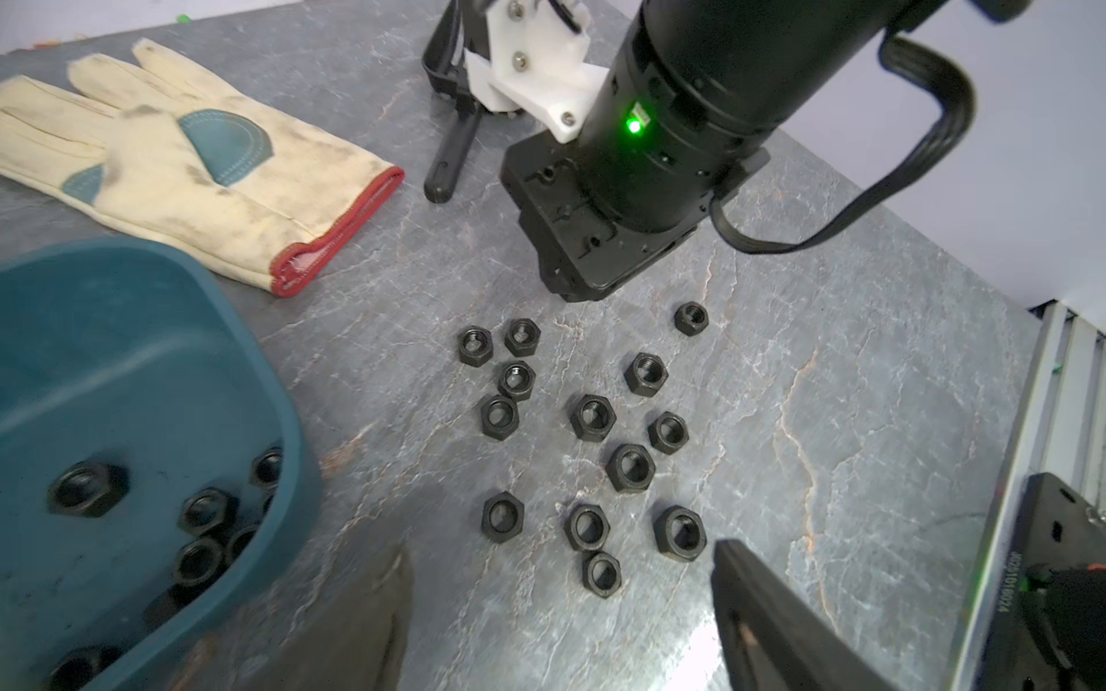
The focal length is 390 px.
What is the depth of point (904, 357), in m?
0.312
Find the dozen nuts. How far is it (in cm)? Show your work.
Pixel: (594, 417)
Edge pixels: (582, 439), (603, 396)
Size in the image = sqrt((603 - 582)^2 + (439 - 396)^2) = 48 px
Physical size: about 2.7 cm
Distance from the camera = focal length * physical size / size in the image = 390 * 2.7 / 48 = 21.9 cm
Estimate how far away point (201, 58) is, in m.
0.328
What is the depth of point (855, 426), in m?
0.273
